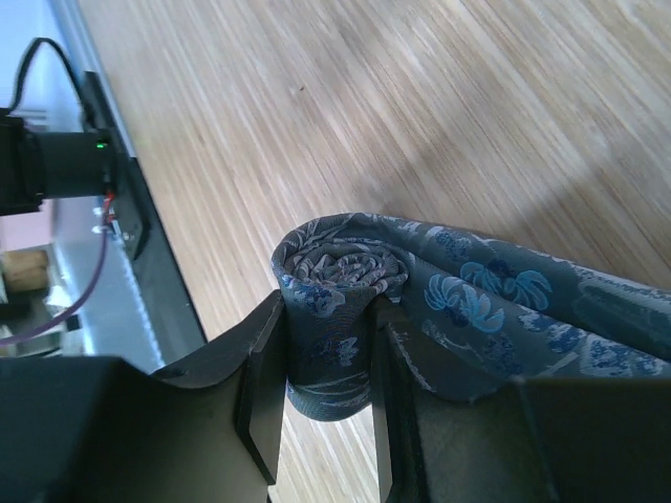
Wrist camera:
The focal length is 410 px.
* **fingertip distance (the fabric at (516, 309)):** 6.5 cm
